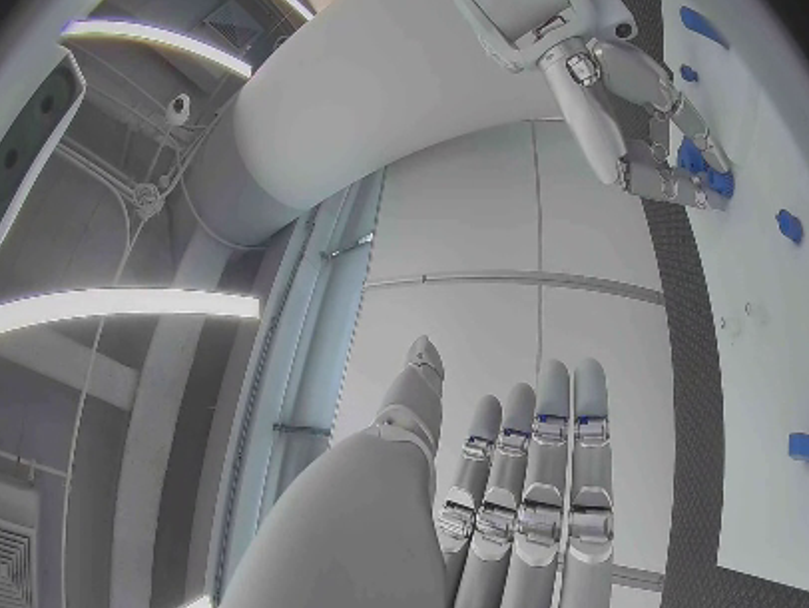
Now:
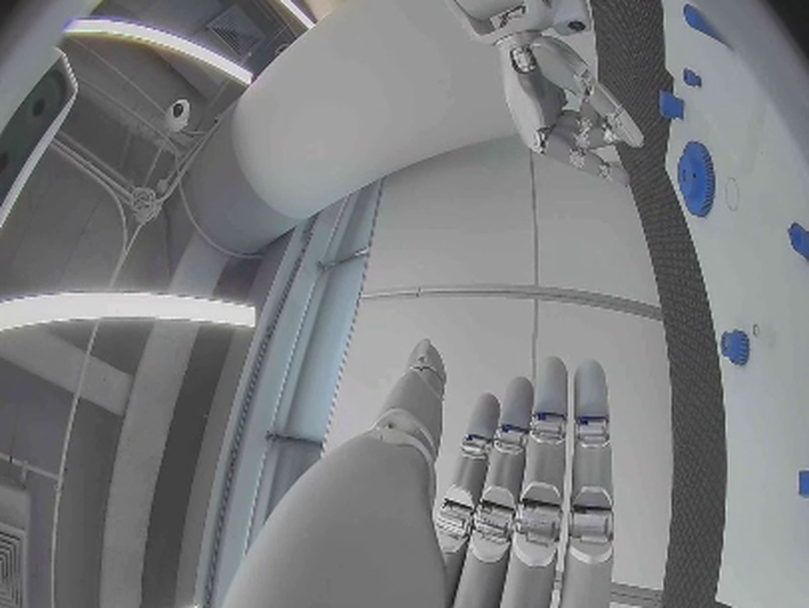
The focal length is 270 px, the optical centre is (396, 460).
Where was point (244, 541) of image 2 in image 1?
[252, 531]
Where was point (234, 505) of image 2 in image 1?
[242, 495]
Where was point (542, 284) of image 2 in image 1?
[547, 270]
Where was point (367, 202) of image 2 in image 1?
[370, 190]
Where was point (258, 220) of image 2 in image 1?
[261, 211]
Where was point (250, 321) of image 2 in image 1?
[254, 313]
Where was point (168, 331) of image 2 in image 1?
[173, 326]
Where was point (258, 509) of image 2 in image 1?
[265, 499]
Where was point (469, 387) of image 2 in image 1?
[475, 374]
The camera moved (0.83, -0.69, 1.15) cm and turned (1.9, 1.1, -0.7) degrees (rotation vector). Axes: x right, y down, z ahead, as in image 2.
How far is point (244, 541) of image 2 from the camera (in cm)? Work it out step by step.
In image 1: (252, 531)
Lens distortion: too large to triangulate
Depth by eye ≈ 156.8 cm
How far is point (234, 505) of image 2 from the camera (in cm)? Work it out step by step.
In image 1: (242, 495)
Lens distortion: too large to triangulate
Depth by eye ≈ 147.7 cm
